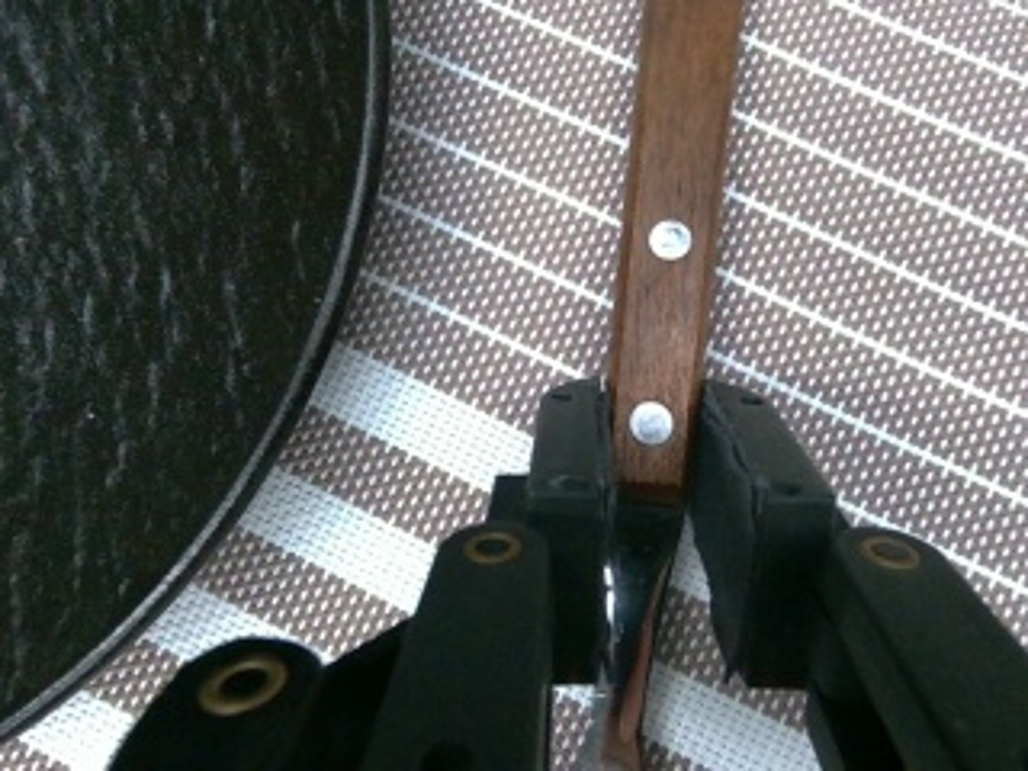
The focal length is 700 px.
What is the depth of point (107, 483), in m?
0.101
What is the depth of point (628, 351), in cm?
9.0
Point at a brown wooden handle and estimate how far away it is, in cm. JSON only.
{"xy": [653, 358], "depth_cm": 9.0}
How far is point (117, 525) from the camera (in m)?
0.098
